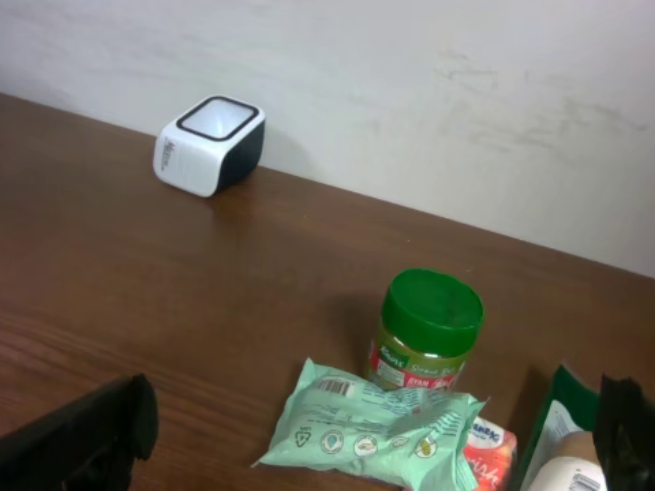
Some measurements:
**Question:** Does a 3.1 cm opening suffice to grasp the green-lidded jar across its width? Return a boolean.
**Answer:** False

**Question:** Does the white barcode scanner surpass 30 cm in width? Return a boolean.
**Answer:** False

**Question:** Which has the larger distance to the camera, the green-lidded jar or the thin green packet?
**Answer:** The green-lidded jar

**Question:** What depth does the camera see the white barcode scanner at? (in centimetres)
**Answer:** Roughly 50.4 cm

